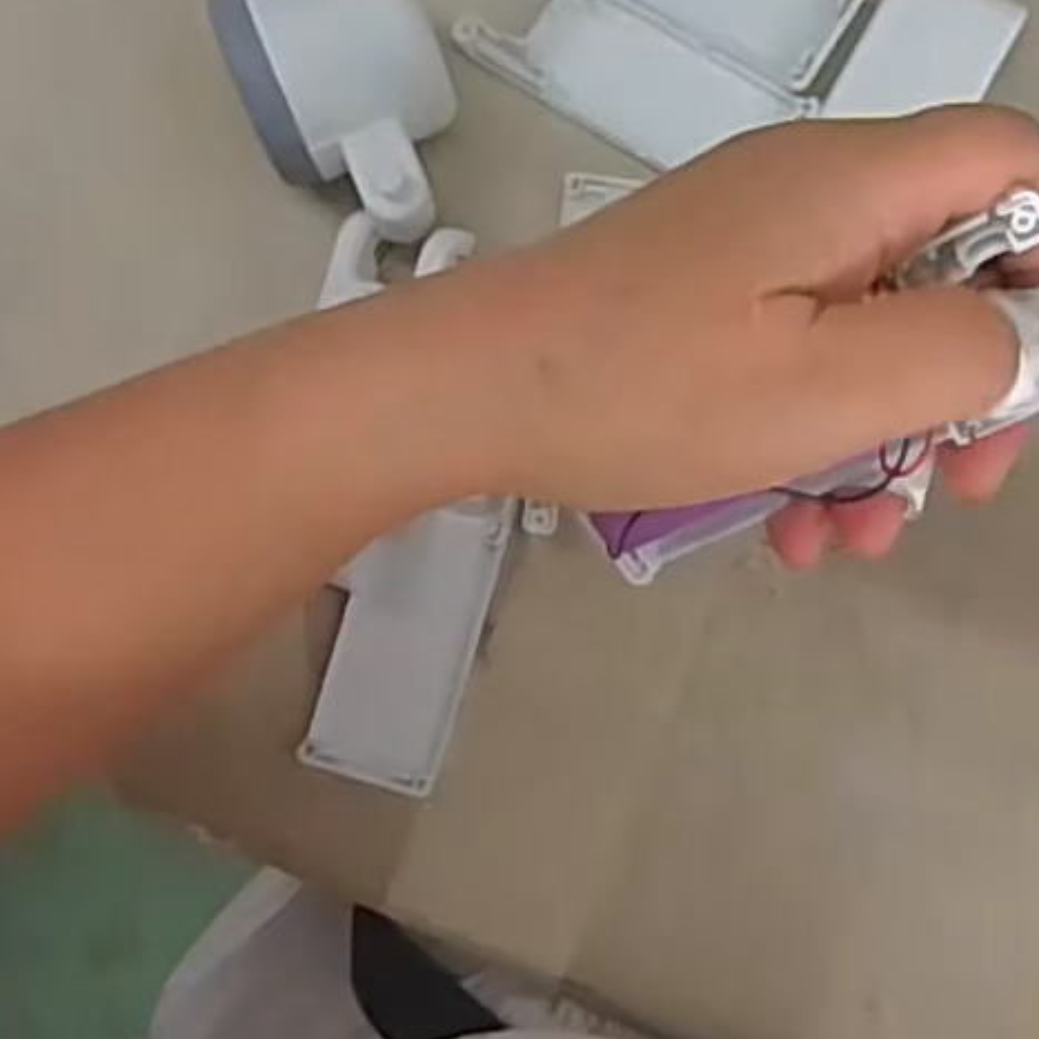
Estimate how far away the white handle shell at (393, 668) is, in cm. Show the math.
Edges: (482, 499), (395, 795)
Real size ≈ 8.8 cm
Size in the image = sqrt((482 - 395)^2 + (795 - 499)^2) = 309 px
Focal length ≈ 1400 px
Depth = focal length * real size / size in the image = 1400 * 8.8 / 309 = 39.9 cm
